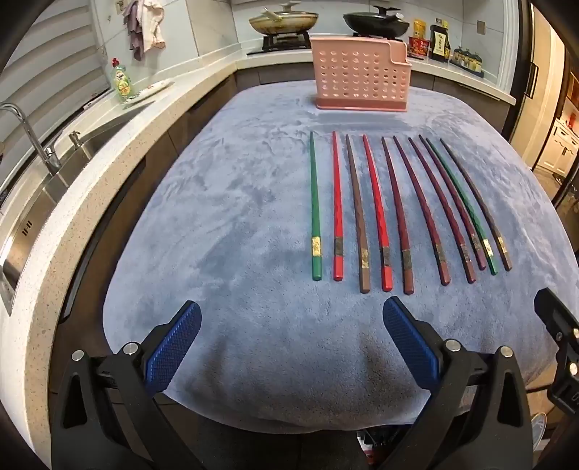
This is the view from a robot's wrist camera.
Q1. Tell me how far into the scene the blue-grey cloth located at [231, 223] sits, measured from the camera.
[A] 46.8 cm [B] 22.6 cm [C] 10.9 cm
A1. B

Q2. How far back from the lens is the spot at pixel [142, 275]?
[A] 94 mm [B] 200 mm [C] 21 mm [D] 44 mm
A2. B

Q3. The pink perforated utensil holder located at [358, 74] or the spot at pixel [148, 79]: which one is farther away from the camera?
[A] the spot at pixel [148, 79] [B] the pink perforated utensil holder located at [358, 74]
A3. A

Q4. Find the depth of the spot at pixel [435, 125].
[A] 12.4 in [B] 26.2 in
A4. A

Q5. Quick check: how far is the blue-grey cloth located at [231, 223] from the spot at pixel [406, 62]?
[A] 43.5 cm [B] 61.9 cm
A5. A

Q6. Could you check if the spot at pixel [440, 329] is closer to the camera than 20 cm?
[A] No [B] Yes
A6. B

